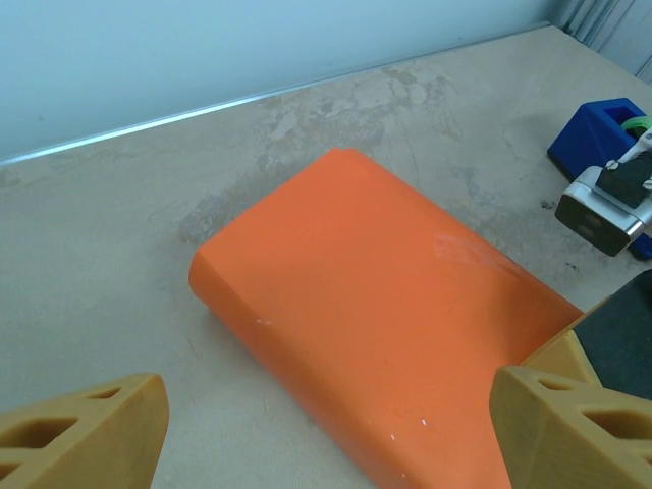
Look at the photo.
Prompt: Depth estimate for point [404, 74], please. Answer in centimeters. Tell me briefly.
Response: The camera is separated from point [404, 74] by 50.8 cm.

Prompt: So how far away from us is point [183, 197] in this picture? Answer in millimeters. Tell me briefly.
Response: Point [183, 197] is at a depth of 358 mm.

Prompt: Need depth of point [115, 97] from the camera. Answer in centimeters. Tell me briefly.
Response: The distance from the camera to point [115, 97] is 43.8 cm.

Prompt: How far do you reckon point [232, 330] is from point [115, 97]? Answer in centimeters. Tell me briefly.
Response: The segment joining point [232, 330] and point [115, 97] has a length of 33.5 cm.

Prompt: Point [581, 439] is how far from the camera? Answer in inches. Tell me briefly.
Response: From the lens, point [581, 439] is about 2.5 in away.

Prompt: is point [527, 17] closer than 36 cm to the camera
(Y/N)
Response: N

